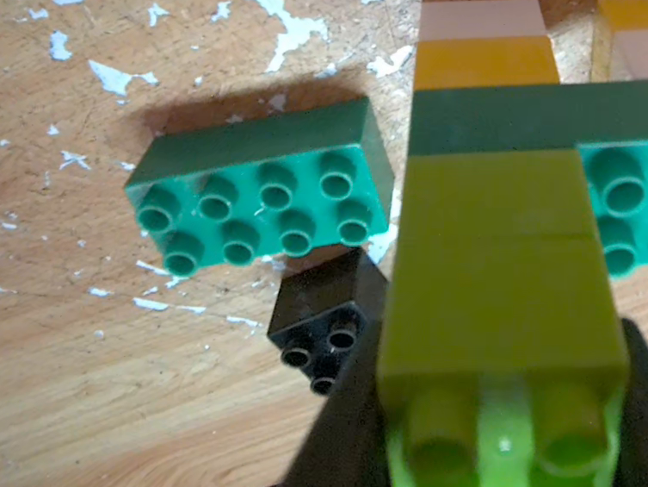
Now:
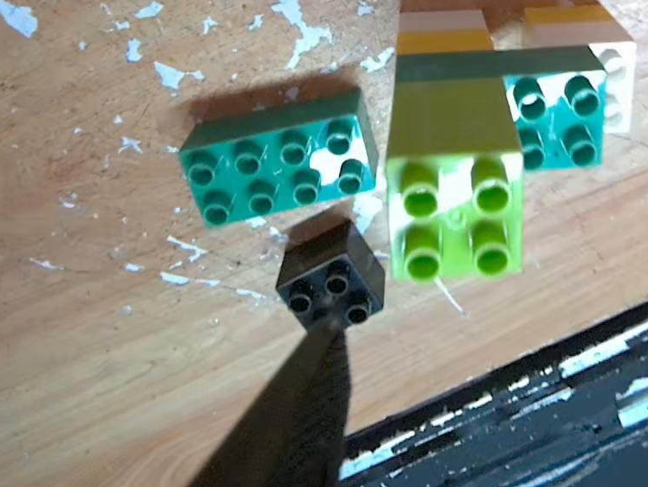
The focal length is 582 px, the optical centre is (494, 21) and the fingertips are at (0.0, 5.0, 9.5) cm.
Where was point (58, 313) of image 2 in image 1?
[20, 336]
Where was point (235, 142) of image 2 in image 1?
[199, 176]
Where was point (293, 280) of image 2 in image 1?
[289, 327]
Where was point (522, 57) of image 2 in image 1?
[605, 99]
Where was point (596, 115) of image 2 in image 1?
out of view
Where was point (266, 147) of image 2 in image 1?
[240, 184]
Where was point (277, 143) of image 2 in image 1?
[254, 180]
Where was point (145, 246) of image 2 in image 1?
[110, 271]
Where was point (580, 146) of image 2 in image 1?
out of view
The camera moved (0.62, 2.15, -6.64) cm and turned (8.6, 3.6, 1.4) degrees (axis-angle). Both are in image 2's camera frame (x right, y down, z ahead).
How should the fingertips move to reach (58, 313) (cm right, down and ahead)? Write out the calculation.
In image 1: (20, 336)
Lens distortion: small
Corrected for the turn = (20, 336) rotated by (-8.6, -3.6, -1.4) degrees = (-91, 499)
Disparity in y = 499 − 313 = 186 px
Pixels from centre = 499 − 21 = 478 px
Depth = (focal length × move down − pixels from centre × move ahead) ÷ disparity = (582 × 2.15 − 478 × (-6.64)) ÷ 186 = (1251.3 − (-3173.92)) ÷ 186 = 4425.22 ÷ 186 = 23.8 cm
Right of the camera ≈ -17.9 cm
Down from the camera ≈ 11.2 cm
Offset = (right, down, depth) − fingertips = (-17.9, 11.2, 23.8) − (0.0, 5.0, 9.5) = (-17.9, 6.2, 14.3) cm
If I closed now, would that point be between the fingertips? no
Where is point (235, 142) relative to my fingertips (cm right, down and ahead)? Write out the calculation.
In image 1: (199, 176)
Lens distortion: small
Corrected for the turn = (199, 176) rotated by (-8.6, -3.6, -1.4) degrees = (138, 290)
Disparity in y = 290 − 142 = 148 px
Pixels from centre = 290 − 21 = 269 px
Depth = (focal length × move down − pixels from centre × move ahead) ÷ disparity = (582 × 2.15 − 269 × (-6.64)) ÷ 148 = (1251.3 − (-1786.16)) ÷ 148 = 3037.46 ÷ 148 = 20.5 cm
Right of the camera ≈ -9.2 cm
Down from the camera ≈ 4.0 cm
Offset = (right, down, depth) − fingertips = (-9.2, 4.0, 20.5) − (0.0, 5.0, 9.5) = (-9.2, -1.0, 11.0) cm
If I closed now, would that point be between the fingertips? no
